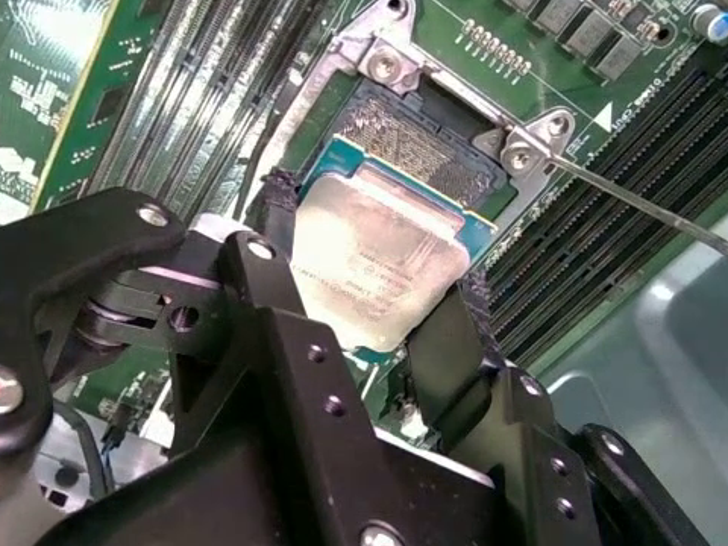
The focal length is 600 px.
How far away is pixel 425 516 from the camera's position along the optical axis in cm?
7.9

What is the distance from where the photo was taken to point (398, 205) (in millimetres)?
140

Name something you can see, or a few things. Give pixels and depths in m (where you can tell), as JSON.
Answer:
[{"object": "slim locking lever", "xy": [655, 216]}, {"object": "cpu", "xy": [384, 243], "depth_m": 0.142}]

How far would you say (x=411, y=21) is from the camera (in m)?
0.157

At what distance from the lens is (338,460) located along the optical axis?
0.069 m

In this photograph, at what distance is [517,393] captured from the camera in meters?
0.119

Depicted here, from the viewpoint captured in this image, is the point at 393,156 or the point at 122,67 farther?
the point at 393,156

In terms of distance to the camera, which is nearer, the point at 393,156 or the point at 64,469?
the point at 393,156

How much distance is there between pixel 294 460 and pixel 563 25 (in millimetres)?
135

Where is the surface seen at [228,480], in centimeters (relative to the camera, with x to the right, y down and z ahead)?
(-1.5, 2.4, 6.7)

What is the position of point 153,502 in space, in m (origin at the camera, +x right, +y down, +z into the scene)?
(-0.021, 0.023, 0.059)

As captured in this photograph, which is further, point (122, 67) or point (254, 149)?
point (254, 149)

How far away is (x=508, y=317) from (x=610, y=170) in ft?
0.189

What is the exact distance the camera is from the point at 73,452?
0.267 metres

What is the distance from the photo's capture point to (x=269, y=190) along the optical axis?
0.137 meters

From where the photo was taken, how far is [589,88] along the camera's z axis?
16.9cm

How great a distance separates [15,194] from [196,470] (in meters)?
0.154
